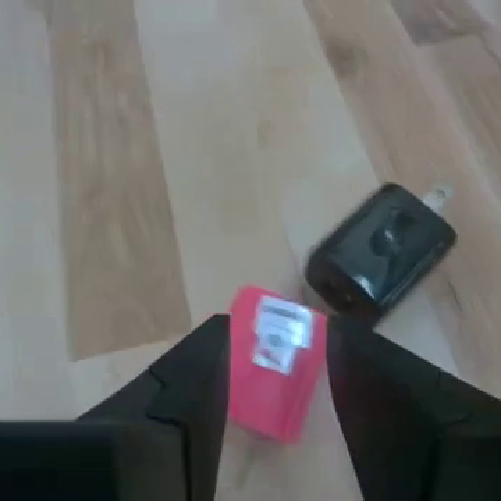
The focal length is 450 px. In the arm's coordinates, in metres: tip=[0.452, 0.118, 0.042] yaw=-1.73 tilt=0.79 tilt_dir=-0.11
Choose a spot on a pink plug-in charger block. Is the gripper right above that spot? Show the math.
Pink plug-in charger block: at (270, 391)
Spot straight below the gripper: (278, 347)
Offset right in the image ≈ -0.002 m
Offset up in the image ≈ -0.011 m
Image right, in the arm's axes = (cos(yaw), sin(yaw)) = (cos(-1.73), sin(-1.73)) = (-0.159, -0.987)
Image up, in the arm's axes = (-sin(yaw), cos(yaw)) = (0.987, -0.159)
Move = offset right · image right + offset up · image up = -0.002 · (-0.159, -0.987) + (-0.011) · (0.987, -0.159) = (-0.011, 0.004) m
New position = tip + move = (0.452, 0.118) + (-0.011, 0.004) = (0.441, 0.122) m
Length of the move = √((-0.011)² + 0.004²) = 0.012 m
Lined up (within 0.02 m)? 0.012 < 0.02, so yes
